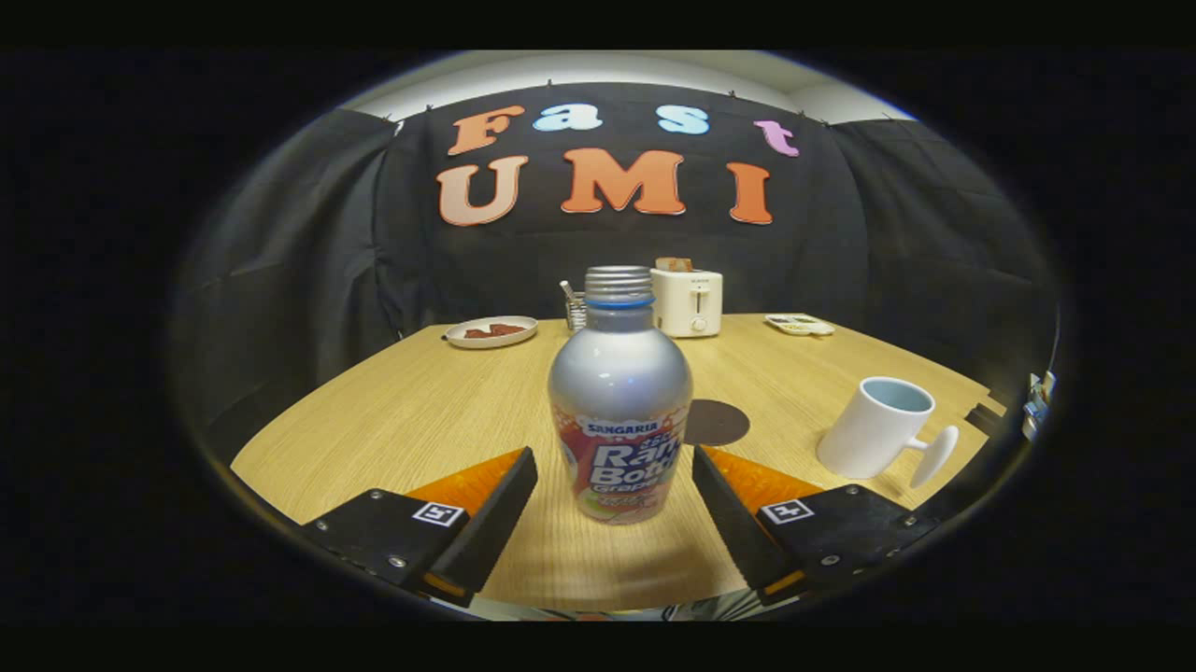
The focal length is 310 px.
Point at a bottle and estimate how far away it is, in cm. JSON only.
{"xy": [619, 401], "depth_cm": 11.0}
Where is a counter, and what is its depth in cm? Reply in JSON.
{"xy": [420, 411], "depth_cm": 28.4}
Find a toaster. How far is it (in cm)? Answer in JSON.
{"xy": [687, 301], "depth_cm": 51.9}
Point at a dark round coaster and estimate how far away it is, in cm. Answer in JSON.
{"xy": [718, 422], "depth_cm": 24.3}
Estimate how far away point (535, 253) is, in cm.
74.4
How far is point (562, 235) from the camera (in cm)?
72.5
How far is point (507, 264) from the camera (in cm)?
75.7
